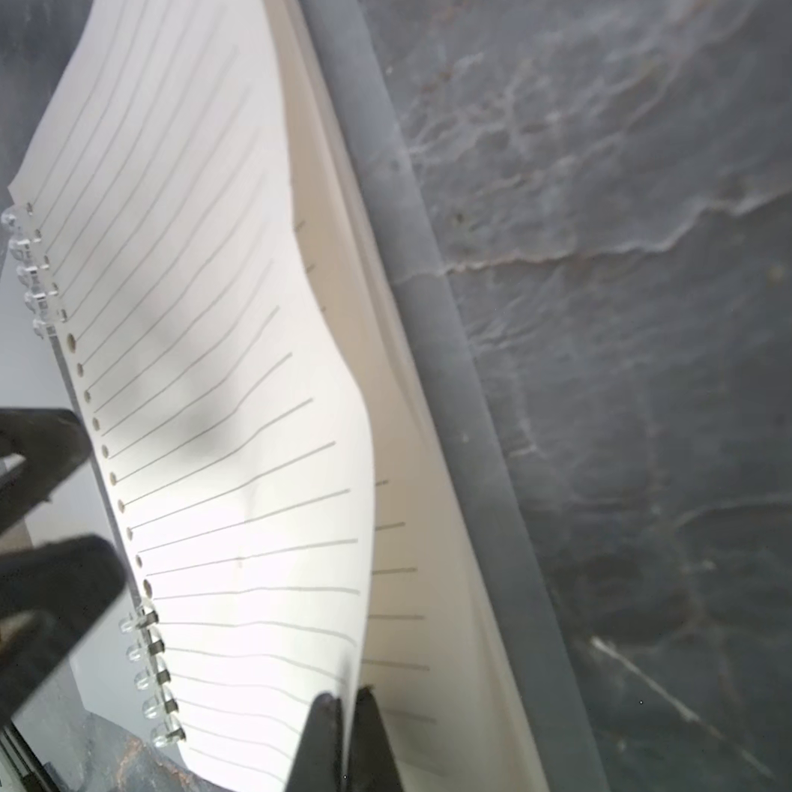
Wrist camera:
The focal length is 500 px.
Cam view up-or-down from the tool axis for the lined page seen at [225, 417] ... up
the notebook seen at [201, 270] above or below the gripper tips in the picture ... above
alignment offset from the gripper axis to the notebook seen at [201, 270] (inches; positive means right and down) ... -1.3, -2.6
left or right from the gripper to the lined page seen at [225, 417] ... left
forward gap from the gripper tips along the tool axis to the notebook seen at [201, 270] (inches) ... 2.1
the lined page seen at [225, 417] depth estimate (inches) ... 4.7
